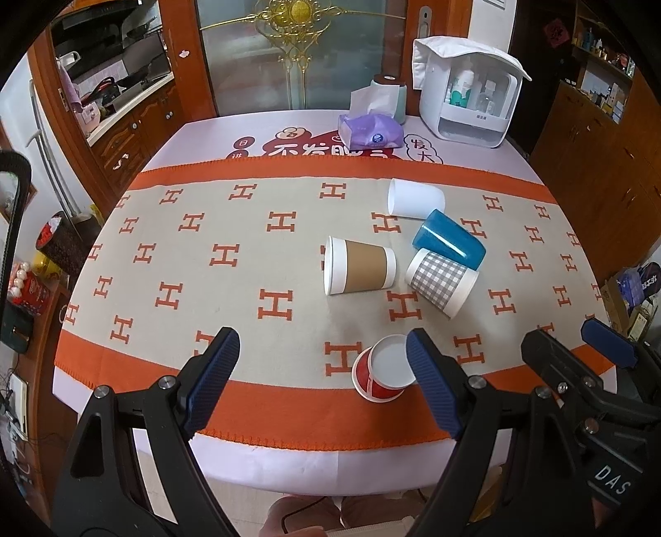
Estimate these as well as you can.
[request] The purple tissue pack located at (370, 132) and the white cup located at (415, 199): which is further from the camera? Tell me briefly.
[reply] It's the purple tissue pack.
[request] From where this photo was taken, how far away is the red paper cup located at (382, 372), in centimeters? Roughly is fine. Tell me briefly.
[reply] Estimated at 22 centimeters.
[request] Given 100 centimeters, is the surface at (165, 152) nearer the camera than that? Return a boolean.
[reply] True
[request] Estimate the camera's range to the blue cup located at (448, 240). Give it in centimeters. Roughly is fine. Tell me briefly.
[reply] Close to 34 centimeters.
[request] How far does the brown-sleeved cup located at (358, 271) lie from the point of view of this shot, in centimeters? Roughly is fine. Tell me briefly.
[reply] That's 31 centimeters.
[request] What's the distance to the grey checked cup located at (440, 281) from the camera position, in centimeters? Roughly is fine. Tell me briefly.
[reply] Estimated at 30 centimeters.
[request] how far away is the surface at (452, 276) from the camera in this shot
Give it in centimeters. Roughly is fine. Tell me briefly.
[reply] Approximately 29 centimeters.
